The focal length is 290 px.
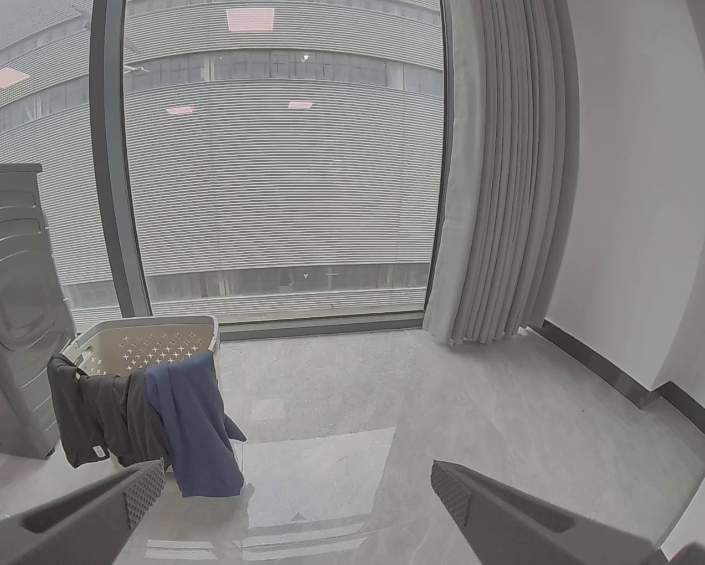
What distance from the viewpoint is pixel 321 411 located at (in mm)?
865

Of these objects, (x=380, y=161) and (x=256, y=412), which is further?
(x=380, y=161)

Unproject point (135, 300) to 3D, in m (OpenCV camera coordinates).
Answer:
(-0.901, 0.053, 0.991)

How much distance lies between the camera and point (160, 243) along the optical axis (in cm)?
108.0

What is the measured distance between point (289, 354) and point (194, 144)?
0.97m

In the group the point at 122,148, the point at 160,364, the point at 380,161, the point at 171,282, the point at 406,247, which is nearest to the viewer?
the point at 160,364

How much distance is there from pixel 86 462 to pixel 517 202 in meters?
1.71

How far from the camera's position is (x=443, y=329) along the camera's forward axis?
131.3cm

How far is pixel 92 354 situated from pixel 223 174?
0.86 meters

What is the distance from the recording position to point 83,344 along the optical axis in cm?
51.8

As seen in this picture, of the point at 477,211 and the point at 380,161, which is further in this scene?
the point at 380,161

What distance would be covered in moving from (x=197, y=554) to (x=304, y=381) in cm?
67.4

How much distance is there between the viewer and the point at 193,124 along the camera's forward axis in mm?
994

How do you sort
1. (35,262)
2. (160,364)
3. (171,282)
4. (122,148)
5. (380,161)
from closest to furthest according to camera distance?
(160,364)
(35,262)
(122,148)
(171,282)
(380,161)

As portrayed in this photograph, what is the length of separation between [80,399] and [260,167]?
105.6 cm

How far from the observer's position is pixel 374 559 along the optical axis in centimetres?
44.0

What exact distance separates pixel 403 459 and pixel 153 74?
5.416 feet

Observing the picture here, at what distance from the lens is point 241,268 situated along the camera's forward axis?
1238 mm

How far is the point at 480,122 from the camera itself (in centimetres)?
104.5

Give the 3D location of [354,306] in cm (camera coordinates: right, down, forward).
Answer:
(1.3, 12.0, 148.2)

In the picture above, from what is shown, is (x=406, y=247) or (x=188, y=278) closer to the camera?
(x=188, y=278)

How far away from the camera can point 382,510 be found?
55.7cm

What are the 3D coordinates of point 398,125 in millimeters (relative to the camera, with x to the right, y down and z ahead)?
(229, -718, 1274)
